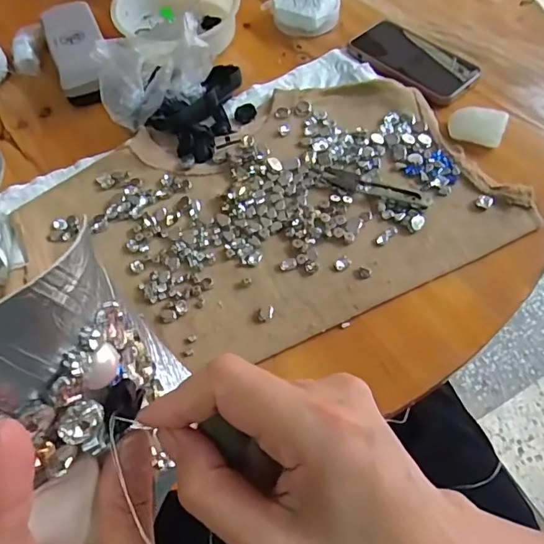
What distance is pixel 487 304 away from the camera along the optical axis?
416 mm

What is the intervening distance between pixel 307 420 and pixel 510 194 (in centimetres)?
37.6

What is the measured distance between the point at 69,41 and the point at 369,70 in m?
0.342

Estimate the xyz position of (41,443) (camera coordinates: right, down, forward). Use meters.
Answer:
(-0.078, 0.058, 0.169)

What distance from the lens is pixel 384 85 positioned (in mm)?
527

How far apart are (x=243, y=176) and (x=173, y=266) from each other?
11.3 cm

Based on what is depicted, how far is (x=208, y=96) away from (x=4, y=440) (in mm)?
435

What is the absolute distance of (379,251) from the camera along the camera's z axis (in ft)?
1.427

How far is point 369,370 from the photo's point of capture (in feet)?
1.280

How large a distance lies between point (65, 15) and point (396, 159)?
43.0cm

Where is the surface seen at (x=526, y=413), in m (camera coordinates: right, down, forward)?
(0.548, 0.304, 1.063)

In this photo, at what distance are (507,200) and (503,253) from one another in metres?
0.056

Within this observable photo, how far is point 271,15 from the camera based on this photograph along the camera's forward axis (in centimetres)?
61.3

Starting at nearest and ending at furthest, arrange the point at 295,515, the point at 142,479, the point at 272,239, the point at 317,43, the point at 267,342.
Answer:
the point at 295,515 < the point at 142,479 < the point at 267,342 < the point at 272,239 < the point at 317,43

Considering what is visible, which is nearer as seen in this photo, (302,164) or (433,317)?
(433,317)

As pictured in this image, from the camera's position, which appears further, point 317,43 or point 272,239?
point 317,43

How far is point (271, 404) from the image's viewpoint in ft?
0.530

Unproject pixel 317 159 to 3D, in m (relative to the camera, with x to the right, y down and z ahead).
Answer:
(0.044, -0.111, 0.488)

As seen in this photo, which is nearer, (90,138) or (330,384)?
(330,384)

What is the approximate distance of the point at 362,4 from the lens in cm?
60.7

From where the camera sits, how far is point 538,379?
1098 millimetres

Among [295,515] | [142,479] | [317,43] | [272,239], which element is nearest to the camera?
[295,515]

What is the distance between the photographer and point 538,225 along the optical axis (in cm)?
44.2
